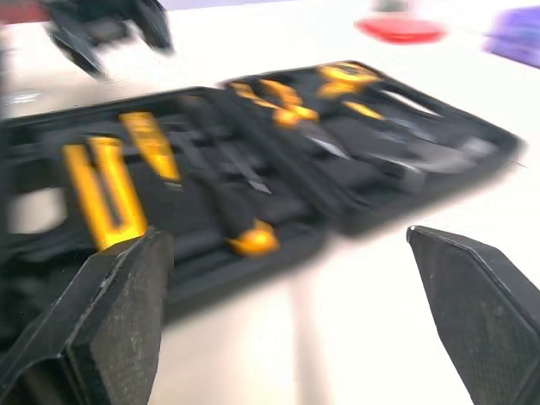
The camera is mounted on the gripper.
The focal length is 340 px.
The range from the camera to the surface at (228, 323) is 175 millimeters.
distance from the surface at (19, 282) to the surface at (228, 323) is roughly 108 millimeters
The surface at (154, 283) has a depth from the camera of 81 millimeters.
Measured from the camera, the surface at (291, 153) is 258 millimeters away.
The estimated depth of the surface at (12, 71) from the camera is 437 millimeters.
